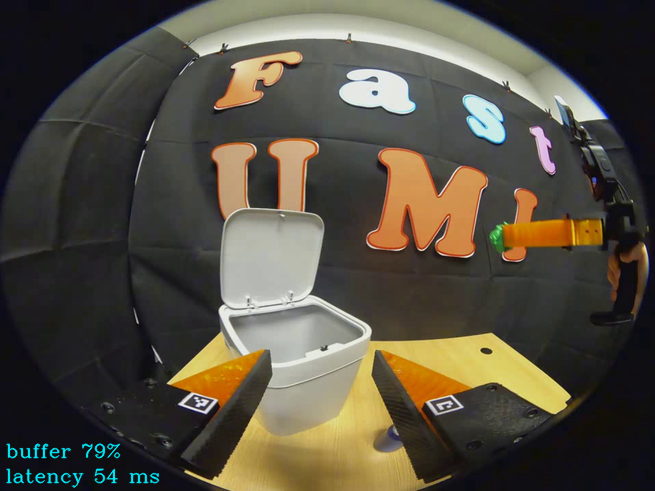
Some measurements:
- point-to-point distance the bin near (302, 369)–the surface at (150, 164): 30.9 in
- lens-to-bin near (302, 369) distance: 9.4 in
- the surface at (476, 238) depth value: 22.9 in
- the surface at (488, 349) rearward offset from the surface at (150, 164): 3.9 in
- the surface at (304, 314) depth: 18.3 in
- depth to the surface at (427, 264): 24.1 in
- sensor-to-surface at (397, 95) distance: 19.5 in
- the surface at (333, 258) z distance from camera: 24.1 in
